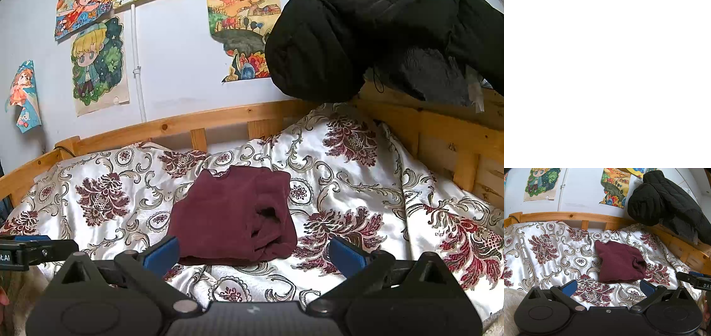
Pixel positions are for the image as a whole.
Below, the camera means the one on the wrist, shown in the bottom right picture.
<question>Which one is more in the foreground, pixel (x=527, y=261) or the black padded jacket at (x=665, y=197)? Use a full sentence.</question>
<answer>Of pixel (x=527, y=261) and the black padded jacket at (x=665, y=197), the camera is closer to pixel (x=527, y=261).</answer>
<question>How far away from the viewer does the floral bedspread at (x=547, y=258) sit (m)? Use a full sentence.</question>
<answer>The camera is separated from the floral bedspread at (x=547, y=258) by 0.36 metres.</answer>
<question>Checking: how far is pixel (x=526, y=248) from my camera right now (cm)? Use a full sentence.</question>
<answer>In this image, the depth of pixel (x=526, y=248) is roughly 28 centimetres.</answer>
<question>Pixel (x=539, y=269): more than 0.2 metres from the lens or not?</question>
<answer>Yes.</answer>
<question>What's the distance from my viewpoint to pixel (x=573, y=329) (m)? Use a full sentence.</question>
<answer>Pixel (x=573, y=329) appears at a camera distance of 0.04 metres.</answer>
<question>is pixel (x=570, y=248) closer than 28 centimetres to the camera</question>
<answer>No.</answer>
